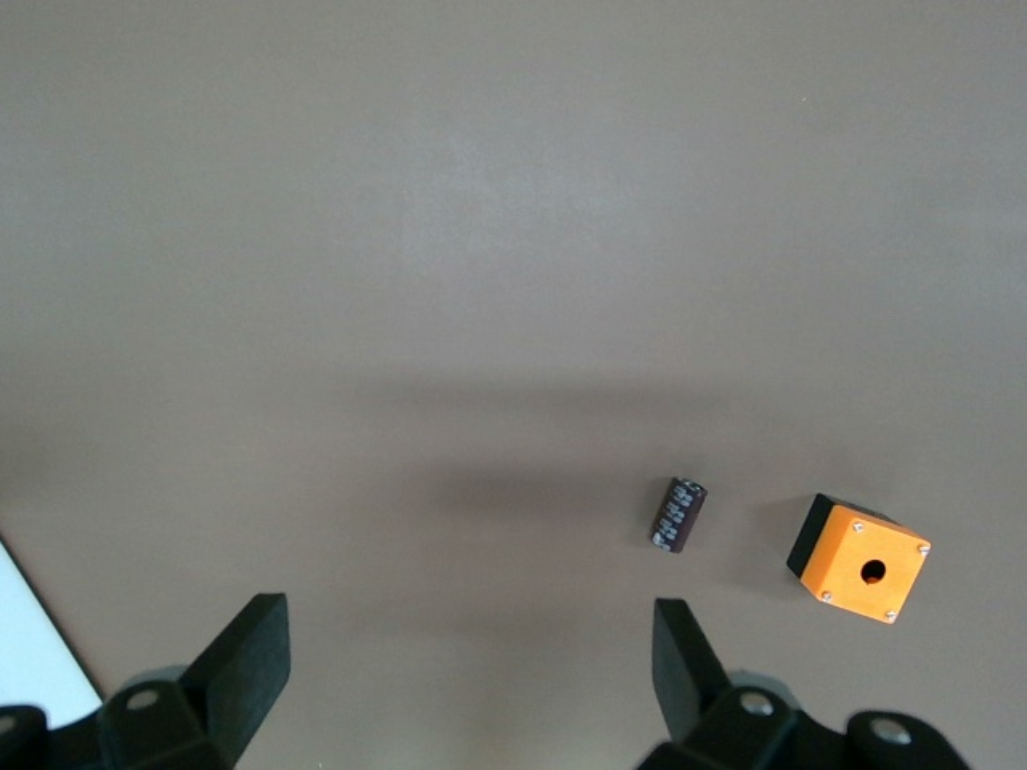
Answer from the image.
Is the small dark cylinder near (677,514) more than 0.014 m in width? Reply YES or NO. YES.
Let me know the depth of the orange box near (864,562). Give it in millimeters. 511
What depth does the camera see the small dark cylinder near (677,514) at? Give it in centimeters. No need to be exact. 54
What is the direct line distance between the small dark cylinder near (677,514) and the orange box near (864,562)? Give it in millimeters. 155
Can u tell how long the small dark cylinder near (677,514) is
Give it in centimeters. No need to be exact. 6
